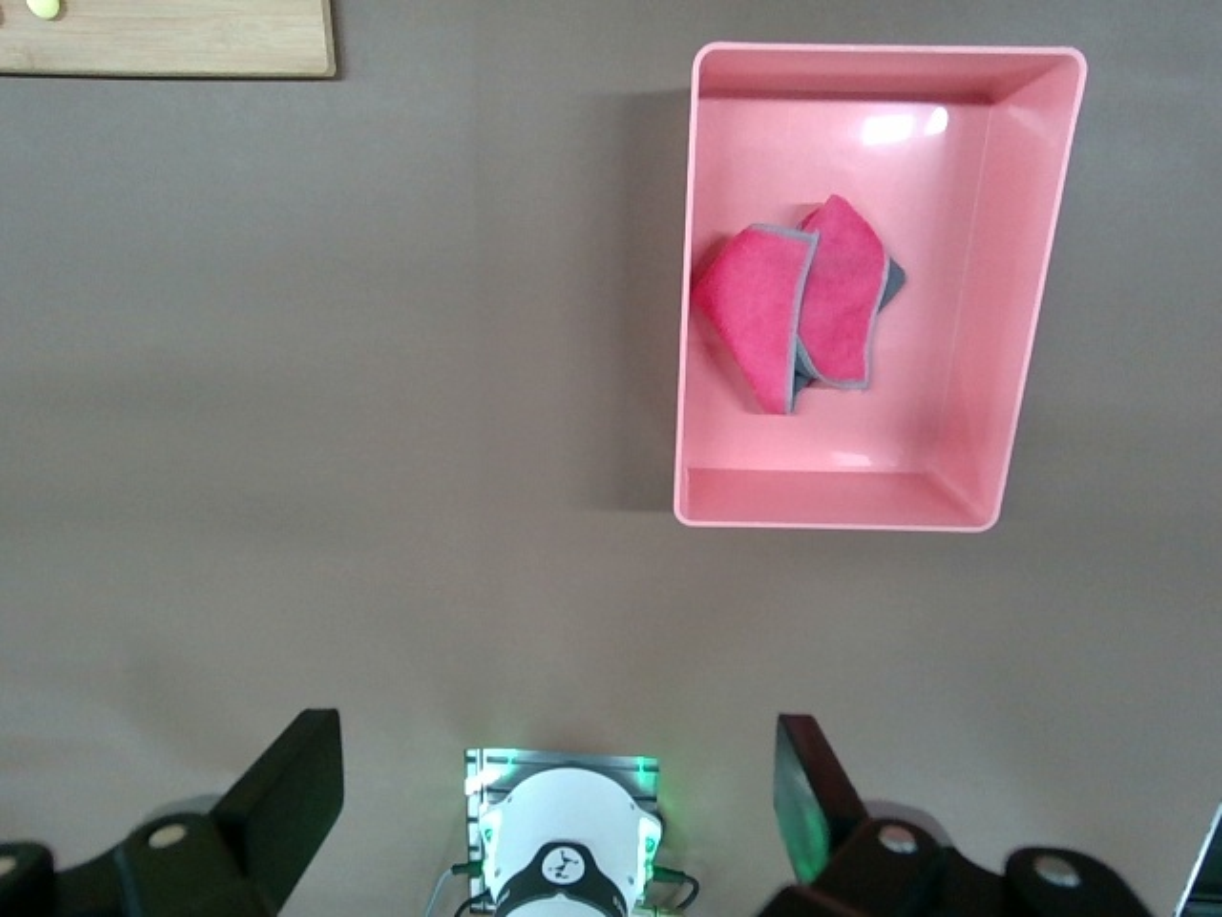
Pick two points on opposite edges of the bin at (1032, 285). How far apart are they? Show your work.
True span ≈ 32.5 cm
Edge pixels: (873, 530), (885, 47)
Span in the image = √((885 - 873)² + (530 - 47)²) = 483 px
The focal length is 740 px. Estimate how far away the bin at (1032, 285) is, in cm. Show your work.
Distance = focal length · true span / span in the image = 740 · 32.5 / 483 = 49.8 cm
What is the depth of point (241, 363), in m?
0.620
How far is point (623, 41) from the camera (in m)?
0.536
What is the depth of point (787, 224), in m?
0.578
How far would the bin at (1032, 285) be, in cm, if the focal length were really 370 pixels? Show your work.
Distance = focal length · true span / span in the image = 370 · 32.5 / 483 = 24.9 cm
